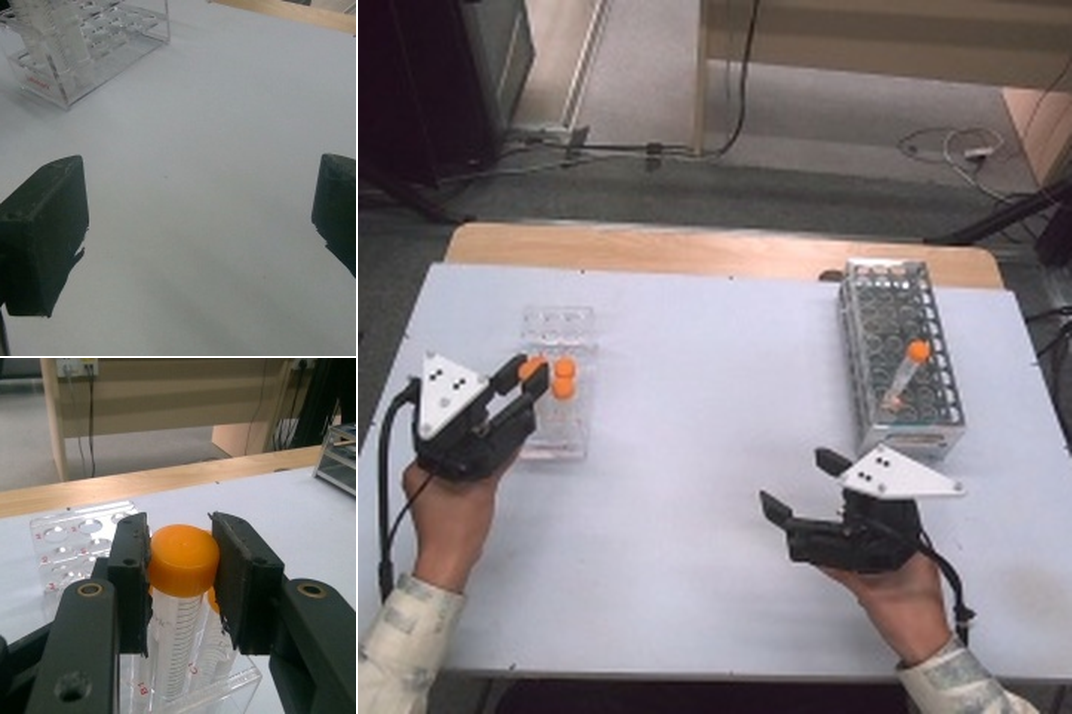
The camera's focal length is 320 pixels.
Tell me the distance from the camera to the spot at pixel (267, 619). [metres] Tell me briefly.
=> I'd estimate 0.08 metres.
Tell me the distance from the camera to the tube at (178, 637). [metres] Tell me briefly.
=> I'd estimate 0.10 metres.
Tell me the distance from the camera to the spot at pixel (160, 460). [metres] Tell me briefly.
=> I'd estimate 2.12 metres.
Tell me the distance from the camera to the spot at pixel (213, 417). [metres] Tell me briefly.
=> I'd estimate 1.66 metres.
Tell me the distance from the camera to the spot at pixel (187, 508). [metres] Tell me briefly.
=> I'd estimate 0.39 metres.
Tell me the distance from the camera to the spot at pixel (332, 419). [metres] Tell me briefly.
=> I'd estimate 1.48 metres.
